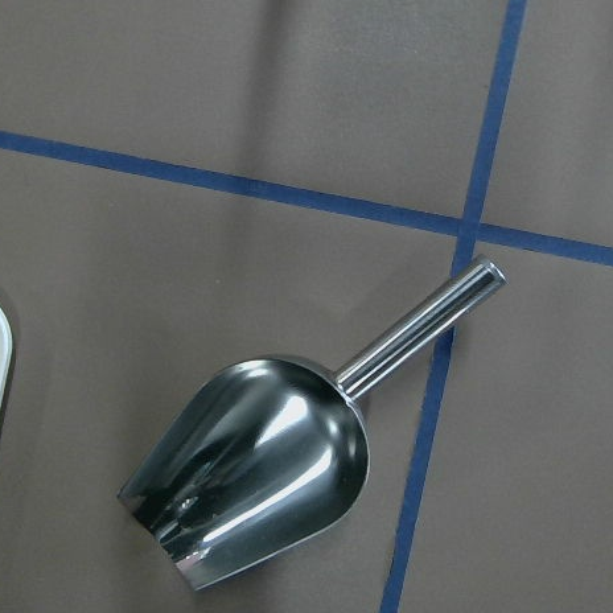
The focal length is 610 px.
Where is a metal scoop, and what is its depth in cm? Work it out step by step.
Location: (262, 464)
Endpoints: (160, 544), (495, 266)
Size in pixels = sqrt((495 - 160)**2 + (544 - 266)**2) = 435 px
Real size ~ 23.8 cm
Distance = focal length * real size / size in pixels = 610 * 23.8 / 435 = 33.4 cm
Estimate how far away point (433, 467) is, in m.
0.34
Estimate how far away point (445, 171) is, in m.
0.34
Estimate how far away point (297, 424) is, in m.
0.32
